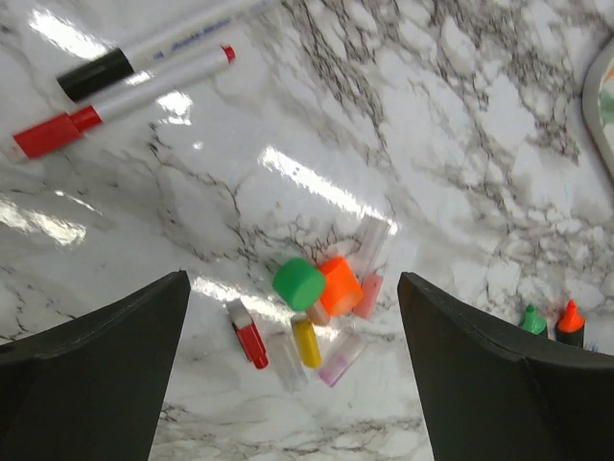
Say whether the arm needs to shift left or right to align with the pen near x=64, y=129.
Options: left | right
Answer: left
What's the horizontal offset of the green cap near x=299, y=282 from the tool tip in this view?
Answer: 0.1 cm to the right.
find the forward offset of the green cap near x=299, y=282 from the fingertips along the gripper's pointing direction
Options: 3.2 cm | 5.5 cm
Answer: 3.2 cm
How far does the TCP still need to travel forward to reach the level of the pen near x=64, y=129?
Options: 5.9 cm | 4.1 cm
Answer: 5.9 cm
